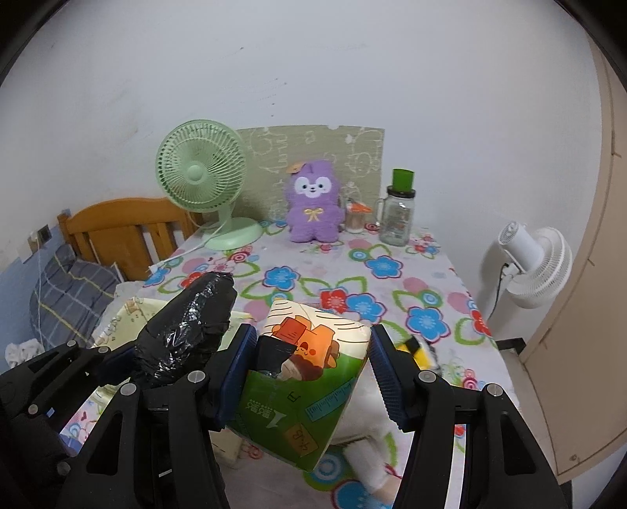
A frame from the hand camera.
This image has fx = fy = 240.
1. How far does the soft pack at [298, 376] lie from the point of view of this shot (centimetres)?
Seen from the camera, the soft pack at [298, 376] lies at a depth of 9.5 cm.
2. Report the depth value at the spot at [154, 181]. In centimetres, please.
The spot at [154, 181] appears at a camera distance of 66.4 cm.
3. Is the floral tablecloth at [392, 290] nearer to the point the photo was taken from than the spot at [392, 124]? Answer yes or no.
yes
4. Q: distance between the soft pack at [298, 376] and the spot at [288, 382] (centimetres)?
The distance of the soft pack at [298, 376] from the spot at [288, 382] is about 0.5 cm.
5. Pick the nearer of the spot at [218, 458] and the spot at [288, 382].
Of the spot at [218, 458] and the spot at [288, 382], the camera is closer to the spot at [288, 382].
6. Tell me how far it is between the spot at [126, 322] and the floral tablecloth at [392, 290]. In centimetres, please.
Measured point to point, the spot at [126, 322] and the floral tablecloth at [392, 290] are 45.0 cm apart.
